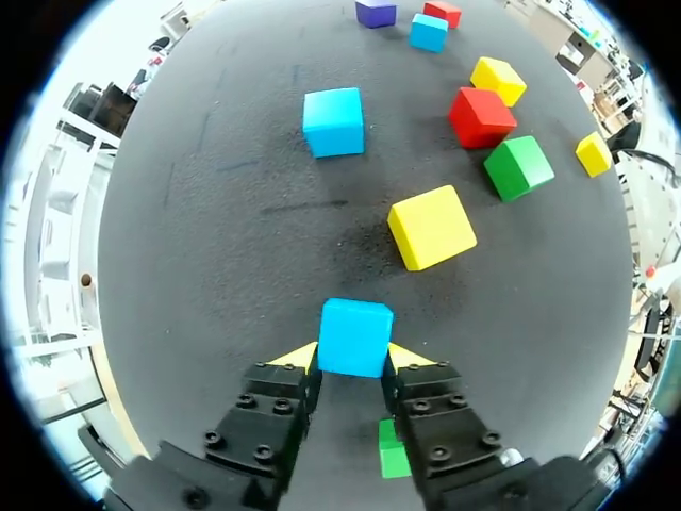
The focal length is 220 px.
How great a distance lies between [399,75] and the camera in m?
0.128

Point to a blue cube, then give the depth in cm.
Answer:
(355, 336), 9.3 cm

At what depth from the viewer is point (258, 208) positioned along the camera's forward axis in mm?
131

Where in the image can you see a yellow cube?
[432, 227]

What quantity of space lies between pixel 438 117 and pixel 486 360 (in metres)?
0.166

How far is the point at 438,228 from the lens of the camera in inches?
3.55

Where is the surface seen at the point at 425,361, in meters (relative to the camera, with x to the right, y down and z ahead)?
(0.031, 0.042, 0.084)

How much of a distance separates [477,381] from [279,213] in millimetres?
167

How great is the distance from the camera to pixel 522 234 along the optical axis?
0.115 m

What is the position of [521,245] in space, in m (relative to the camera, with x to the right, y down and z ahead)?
(0.112, -0.010, 0.115)

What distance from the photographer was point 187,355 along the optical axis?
13.3 cm

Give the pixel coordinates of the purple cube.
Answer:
(377,12)

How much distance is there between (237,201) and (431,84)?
0.169 m

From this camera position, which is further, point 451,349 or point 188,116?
point 188,116

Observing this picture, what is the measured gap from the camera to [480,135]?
0.104m

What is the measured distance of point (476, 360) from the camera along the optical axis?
0.377ft

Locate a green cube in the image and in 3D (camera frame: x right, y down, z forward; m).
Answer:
(394,449), at (0.023, 0.100, 0.086)

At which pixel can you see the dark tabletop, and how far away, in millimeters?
(212,266), 133 millimeters

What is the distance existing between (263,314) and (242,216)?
0.064 m

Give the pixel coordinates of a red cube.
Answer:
(481,116)

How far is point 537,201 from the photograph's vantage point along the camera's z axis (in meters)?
0.115

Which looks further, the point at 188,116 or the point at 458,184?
the point at 188,116
